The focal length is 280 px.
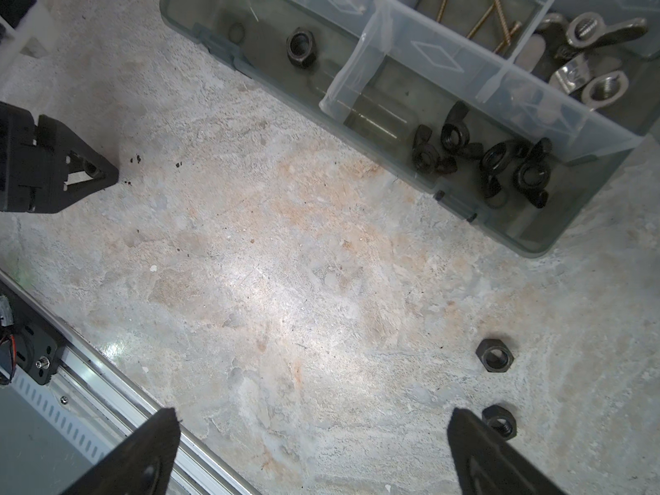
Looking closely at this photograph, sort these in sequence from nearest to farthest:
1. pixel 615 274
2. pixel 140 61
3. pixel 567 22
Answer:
pixel 567 22 → pixel 615 274 → pixel 140 61

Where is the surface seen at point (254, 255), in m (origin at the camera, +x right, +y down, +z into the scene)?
(-0.071, 0.008, 0.255)

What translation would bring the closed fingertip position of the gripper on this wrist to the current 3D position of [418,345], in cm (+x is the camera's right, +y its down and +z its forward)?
(8.1, 2.1, 14.3)

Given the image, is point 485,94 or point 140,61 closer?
point 485,94

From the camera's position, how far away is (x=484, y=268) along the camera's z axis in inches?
8.66

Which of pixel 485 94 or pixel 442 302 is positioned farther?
pixel 442 302

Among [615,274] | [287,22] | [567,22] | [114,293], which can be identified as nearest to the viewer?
[567,22]

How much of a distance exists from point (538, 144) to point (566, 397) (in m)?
0.175

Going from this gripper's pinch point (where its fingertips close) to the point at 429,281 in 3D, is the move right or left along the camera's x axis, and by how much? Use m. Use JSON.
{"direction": "right", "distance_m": 0.087}

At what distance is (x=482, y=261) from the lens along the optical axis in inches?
8.65

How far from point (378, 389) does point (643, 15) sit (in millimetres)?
275

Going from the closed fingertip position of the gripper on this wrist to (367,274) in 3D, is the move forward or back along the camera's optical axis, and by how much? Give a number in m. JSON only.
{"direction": "forward", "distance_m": 0.147}

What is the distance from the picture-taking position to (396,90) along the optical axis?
0.220 meters

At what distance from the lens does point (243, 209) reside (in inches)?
9.97

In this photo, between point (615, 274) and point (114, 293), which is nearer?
point (615, 274)

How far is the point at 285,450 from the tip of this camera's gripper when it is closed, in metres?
0.225

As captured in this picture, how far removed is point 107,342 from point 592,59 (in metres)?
0.477

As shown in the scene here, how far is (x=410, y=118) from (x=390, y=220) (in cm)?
7.2

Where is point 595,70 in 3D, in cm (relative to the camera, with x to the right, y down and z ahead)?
(15.8, -9.8, 18.5)

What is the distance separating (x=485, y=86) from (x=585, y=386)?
212 mm

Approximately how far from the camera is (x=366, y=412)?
24.7cm

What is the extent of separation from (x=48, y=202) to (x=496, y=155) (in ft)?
1.085

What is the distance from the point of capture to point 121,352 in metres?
0.297

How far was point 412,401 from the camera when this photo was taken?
9.38 inches

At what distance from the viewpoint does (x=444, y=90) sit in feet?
0.701

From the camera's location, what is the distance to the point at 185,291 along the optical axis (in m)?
0.273

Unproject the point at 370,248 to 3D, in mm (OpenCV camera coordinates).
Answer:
(33, 2, 235)
